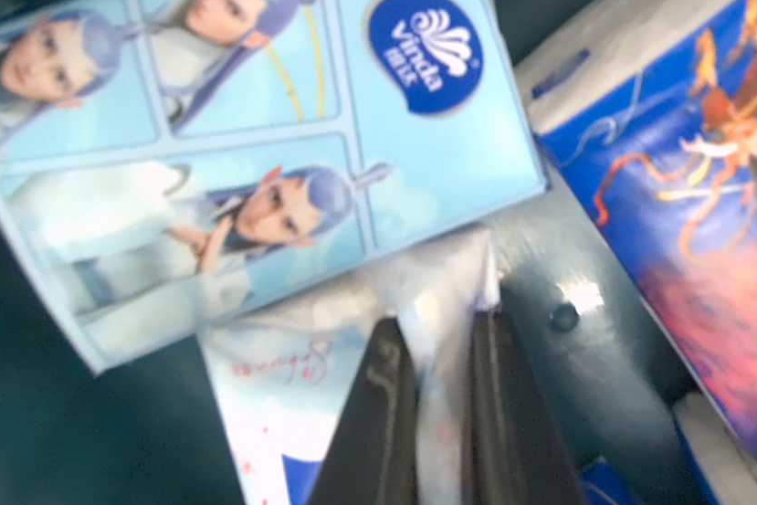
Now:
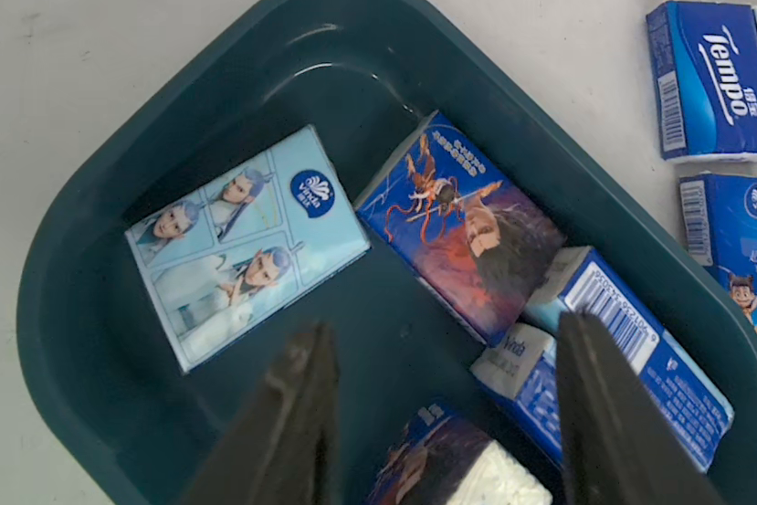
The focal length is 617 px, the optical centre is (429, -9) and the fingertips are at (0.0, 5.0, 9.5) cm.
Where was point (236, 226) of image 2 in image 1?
[217, 103]
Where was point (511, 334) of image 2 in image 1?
out of view
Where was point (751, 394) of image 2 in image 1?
out of view
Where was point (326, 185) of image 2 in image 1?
[465, 40]
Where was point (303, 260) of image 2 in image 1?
[383, 202]
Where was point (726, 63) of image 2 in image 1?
out of view
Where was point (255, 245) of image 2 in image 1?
[265, 155]
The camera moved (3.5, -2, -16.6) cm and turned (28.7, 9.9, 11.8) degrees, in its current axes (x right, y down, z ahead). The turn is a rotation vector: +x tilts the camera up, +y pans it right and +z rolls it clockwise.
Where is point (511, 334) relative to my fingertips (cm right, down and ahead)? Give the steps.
In image 1: out of view, so can't triangulate
Depth ≈ 23.9 cm
Right of the camera ≈ 3.2 cm
Down from the camera ≈ 12.5 cm
Offset = (right, down, depth) − fingertips = (3.2, 12.5, 23.9) − (0.0, 5.0, 9.5) = (3.2, 7.5, 14.4) cm
If I closed now, would that point be between the fingertips? no
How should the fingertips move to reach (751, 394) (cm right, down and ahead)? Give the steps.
In image 1: out of view, so can't triangulate
Depth ≈ 22.1 cm
Right of the camera ≈ 11.5 cm
Down from the camera ≈ 13.5 cm
Offset = (right, down, depth) − fingertips = (11.5, 13.5, 22.1) − (0.0, 5.0, 9.5) = (11.5, 8.5, 12.6) cm
If I closed now, would that point be between the fingertips? no
